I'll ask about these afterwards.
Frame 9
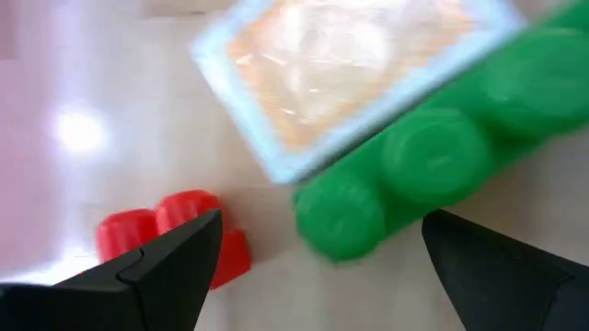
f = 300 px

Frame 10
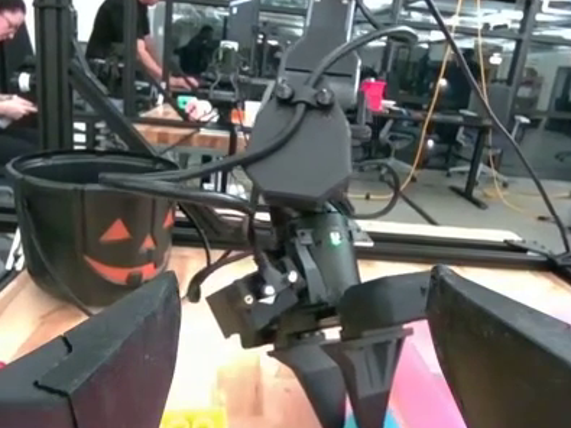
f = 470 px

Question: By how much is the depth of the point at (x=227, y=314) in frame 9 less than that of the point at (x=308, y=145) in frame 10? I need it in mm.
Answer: 126

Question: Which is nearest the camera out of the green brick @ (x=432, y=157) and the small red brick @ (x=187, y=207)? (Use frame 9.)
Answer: green brick

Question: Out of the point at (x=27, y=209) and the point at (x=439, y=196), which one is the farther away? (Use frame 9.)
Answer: point at (x=27, y=209)

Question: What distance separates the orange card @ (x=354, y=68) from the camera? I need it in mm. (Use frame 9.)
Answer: 103

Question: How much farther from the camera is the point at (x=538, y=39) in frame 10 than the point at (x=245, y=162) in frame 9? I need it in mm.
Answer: 4662

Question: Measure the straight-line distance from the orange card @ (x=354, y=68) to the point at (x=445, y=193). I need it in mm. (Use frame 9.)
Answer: 55

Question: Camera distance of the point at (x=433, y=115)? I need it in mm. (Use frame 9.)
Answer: 68

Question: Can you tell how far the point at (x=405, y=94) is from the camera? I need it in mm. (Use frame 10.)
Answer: 4572

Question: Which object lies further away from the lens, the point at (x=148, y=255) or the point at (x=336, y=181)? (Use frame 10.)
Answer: point at (x=148, y=255)

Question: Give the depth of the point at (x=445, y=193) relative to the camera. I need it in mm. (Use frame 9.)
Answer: 68

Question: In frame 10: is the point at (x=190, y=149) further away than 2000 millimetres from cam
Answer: no

